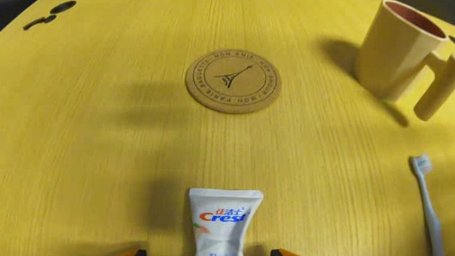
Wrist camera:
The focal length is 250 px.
direction to move the toothbrush @ (421, 166) to reach the round coaster @ (233, 84), left or right: left
The round coaster @ (233, 84) is the target; the vertical direction the toothbrush @ (421, 166) needs to travel in the image is up.
